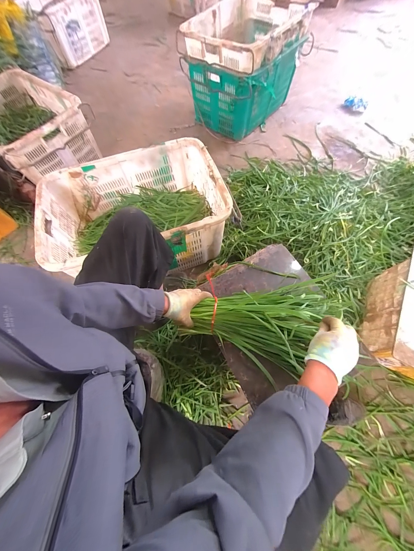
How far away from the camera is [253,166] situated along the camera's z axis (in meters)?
1.300

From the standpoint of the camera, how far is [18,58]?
4.415 feet

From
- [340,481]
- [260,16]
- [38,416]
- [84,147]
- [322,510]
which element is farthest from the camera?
[260,16]

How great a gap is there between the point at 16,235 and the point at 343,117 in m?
2.293

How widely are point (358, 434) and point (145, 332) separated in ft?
2.812

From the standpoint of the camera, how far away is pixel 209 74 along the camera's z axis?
120.6 cm

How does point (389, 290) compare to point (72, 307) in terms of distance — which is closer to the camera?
point (72, 307)

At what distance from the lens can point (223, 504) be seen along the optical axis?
255mm

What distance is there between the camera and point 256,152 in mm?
1349

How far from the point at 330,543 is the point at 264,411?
0.671 m

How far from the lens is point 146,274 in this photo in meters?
0.567

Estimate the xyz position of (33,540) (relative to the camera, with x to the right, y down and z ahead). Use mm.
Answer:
(-105, 162, 128)

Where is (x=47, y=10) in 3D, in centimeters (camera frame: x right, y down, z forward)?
(-112.5, -186.8, 147.9)

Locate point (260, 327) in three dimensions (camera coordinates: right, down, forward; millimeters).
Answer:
(142, 137, 557)

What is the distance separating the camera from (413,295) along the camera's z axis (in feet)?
2.062

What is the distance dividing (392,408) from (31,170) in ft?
6.129

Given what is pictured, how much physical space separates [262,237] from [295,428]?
77.9cm

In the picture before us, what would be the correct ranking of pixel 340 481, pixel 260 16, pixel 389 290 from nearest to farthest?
pixel 340 481
pixel 389 290
pixel 260 16

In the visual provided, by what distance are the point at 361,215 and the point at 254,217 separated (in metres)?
0.508

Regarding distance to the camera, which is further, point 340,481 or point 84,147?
point 84,147

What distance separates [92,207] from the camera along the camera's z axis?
3.309 feet

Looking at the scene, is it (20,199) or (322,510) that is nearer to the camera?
(322,510)

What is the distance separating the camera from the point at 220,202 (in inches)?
32.14
